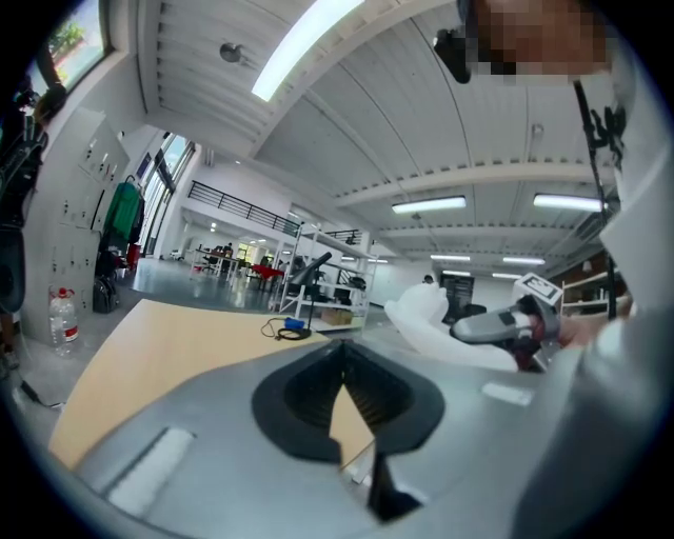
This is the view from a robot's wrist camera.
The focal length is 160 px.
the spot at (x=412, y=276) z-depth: 5.15m
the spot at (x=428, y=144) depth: 1.33m
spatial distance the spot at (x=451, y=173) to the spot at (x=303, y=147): 1.88m
